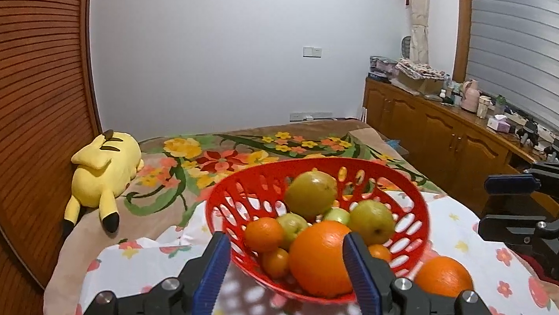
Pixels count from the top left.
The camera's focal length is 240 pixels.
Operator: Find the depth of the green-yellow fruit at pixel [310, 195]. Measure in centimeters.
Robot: 29.8
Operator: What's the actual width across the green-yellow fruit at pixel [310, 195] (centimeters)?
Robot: 6.0
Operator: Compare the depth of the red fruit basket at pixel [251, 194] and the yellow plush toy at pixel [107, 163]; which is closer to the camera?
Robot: red fruit basket
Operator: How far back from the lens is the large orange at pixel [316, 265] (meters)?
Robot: 0.220
